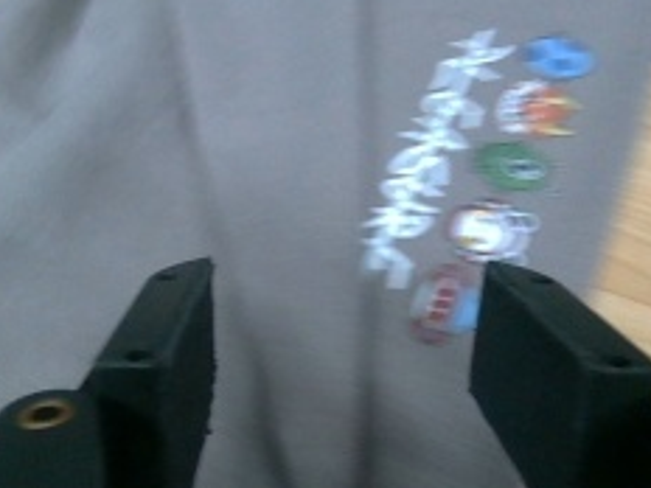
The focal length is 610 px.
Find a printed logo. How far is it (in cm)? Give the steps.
Pixel: (537, 107)
Edges: (498, 109), (573, 109)
Size in the image = 573 - 498 = 75 px
Physical size ~ 2.2 cm
Distance = focal length * physical size / size in the image = 610 * 2.2 / 75 = 17.9 cm
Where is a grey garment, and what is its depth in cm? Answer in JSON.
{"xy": [144, 119], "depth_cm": 17.3}
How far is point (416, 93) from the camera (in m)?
0.173
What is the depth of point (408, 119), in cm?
16.8
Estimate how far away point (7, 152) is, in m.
0.168
